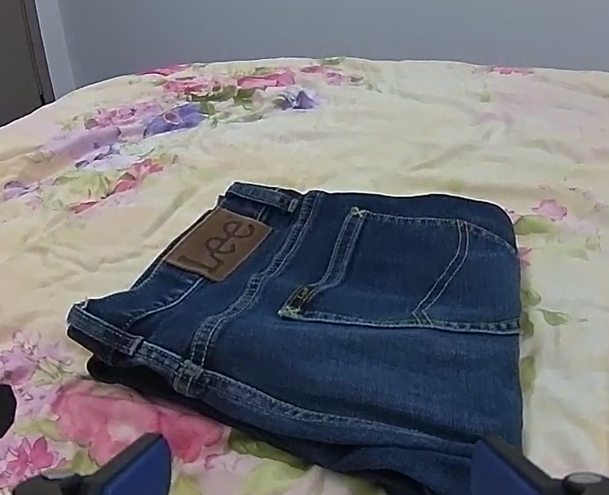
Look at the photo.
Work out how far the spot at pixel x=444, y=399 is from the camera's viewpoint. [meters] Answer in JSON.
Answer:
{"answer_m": 0.304}
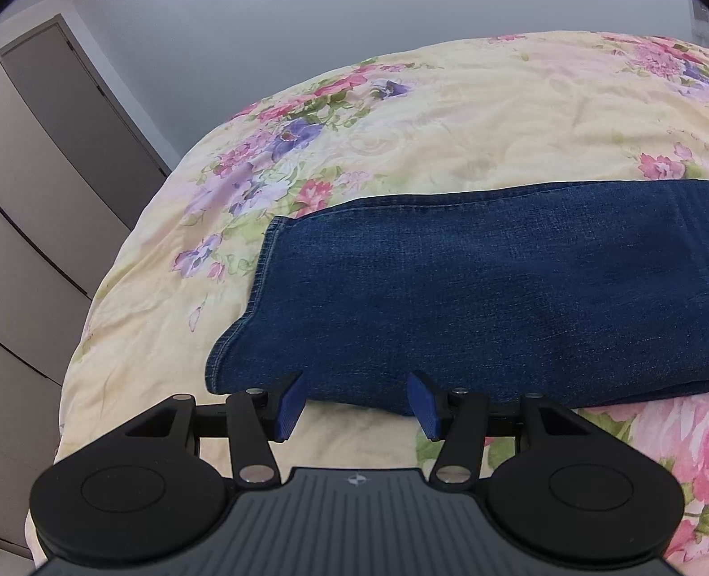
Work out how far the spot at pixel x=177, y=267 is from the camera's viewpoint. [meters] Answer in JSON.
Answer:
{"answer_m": 0.372}
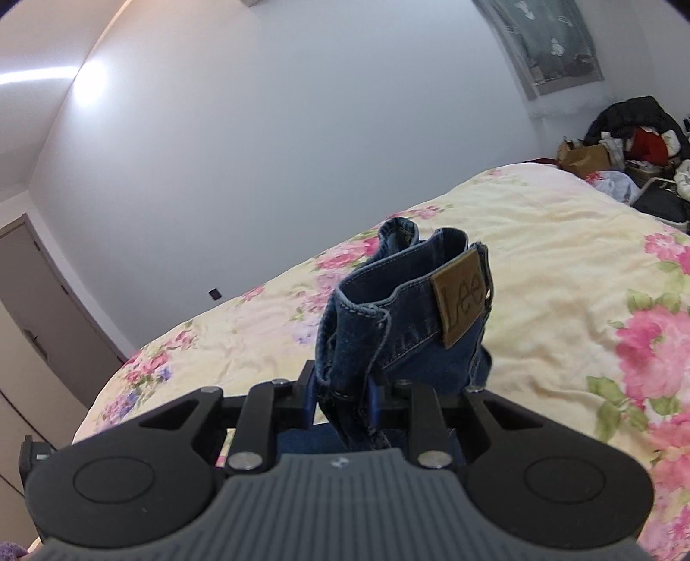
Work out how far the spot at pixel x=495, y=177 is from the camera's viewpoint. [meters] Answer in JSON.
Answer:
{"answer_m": 0.728}
